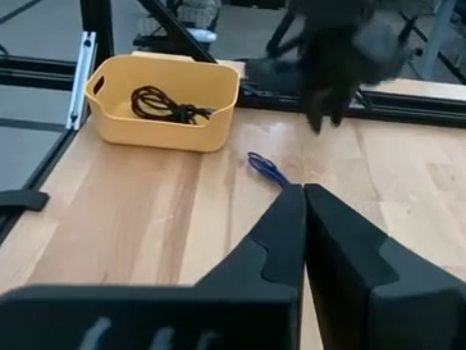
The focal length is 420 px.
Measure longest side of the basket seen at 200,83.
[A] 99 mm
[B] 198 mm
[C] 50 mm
B
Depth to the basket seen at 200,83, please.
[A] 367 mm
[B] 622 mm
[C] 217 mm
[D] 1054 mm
B
